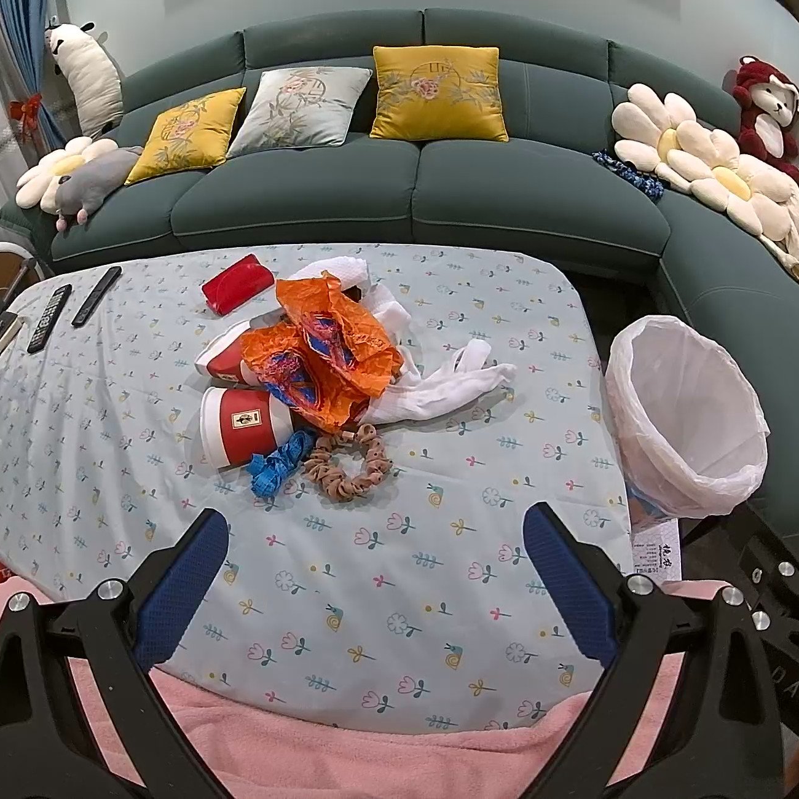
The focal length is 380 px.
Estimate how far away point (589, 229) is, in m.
0.745
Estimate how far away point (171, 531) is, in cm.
30.5
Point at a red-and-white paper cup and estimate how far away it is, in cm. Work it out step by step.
Pixel: (243, 423)
Edges: (246, 389), (246, 462)
Size in pixels = 462 - 389 = 73 px
True size: about 6.9 cm
Distance = focal length * true size / size in pixels = 380 * 6.9 / 73 = 35.9 cm
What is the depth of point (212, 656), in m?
0.238
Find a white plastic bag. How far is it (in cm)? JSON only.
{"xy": [690, 423], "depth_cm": 42.2}
